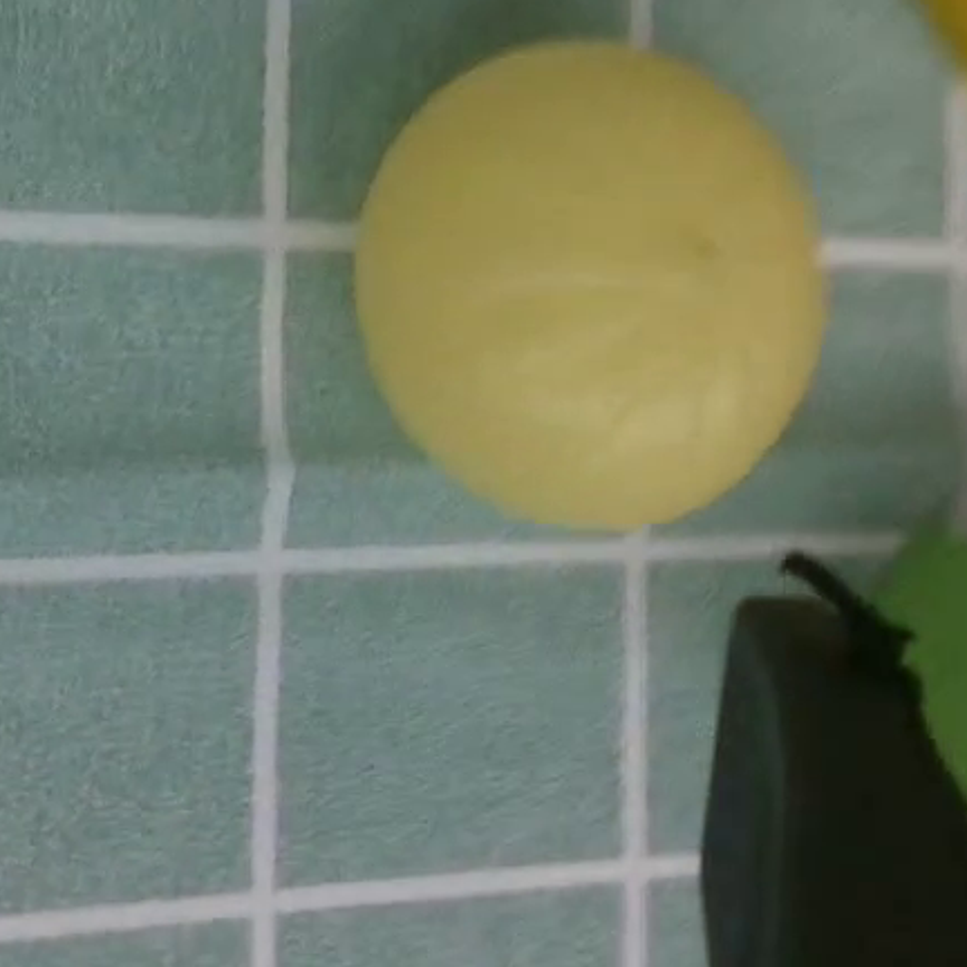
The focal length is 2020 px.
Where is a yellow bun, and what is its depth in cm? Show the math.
Position in the image: (592, 289)
Endpoints: (590, 43), (590, 527)
Size in pixels = 527 - 43 = 484 px
Real size: about 5.3 cm
Distance from the camera = focal length * real size / size in pixels = 2020 * 5.3 / 484 = 22.1 cm
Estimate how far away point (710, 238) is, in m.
0.217
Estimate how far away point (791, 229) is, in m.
0.224
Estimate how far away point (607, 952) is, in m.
0.246
